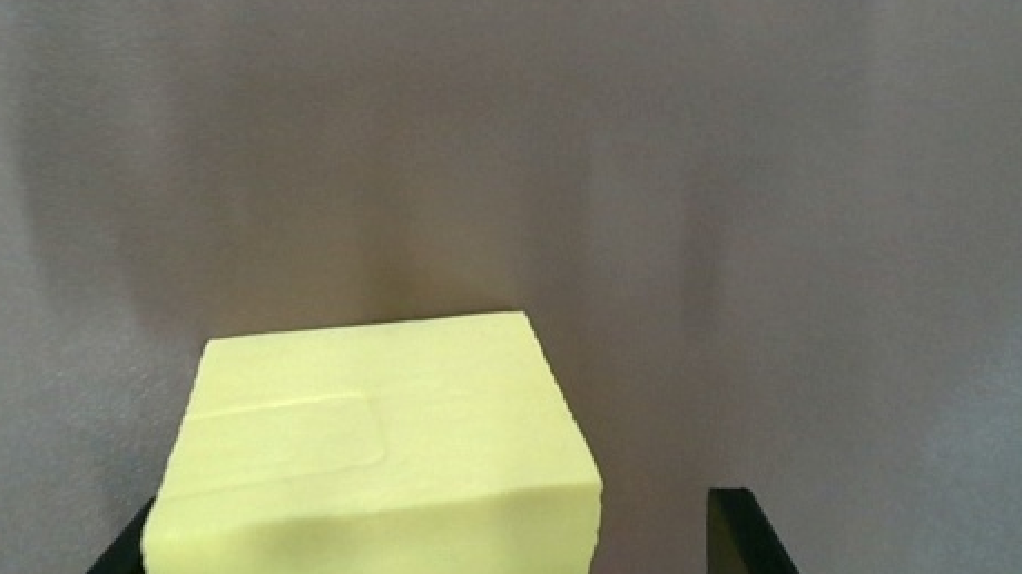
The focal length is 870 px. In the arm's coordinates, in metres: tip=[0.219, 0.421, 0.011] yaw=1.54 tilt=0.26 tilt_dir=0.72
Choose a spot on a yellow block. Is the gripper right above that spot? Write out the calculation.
Yellow block: at (377, 543)
Going straight down, the gripper lands at: (444, 459)
Error right in the image ≈ -0.015 m
Error up in the image ≈ 0.031 m (measured parallel to the ground, though from here the point appears below the landing spot)
Image right, in the arm's axes = (cos(yaw), sin(yaw)) = (cos(1.54), sin(1.54)) = (0.031, 1.000)
Image up, in the arm's axes = (-sin(yaw), cos(yaw)) = (-1.000, 0.031)
Move = error right × image right + error up × image up = -0.015 × (0.031, 1.000) + 0.031 × (-1.000, 0.031) = (-0.031, -0.014) m
New position = tip + move = (0.219, 0.421) + (-0.031, -0.014) = (0.188, 0.407) m
Length of the move = √((-0.031)² + (-0.014)²) = 0.034 m
Lined up (within 0.02 m)? 0.034 ≥ 0.02, so no
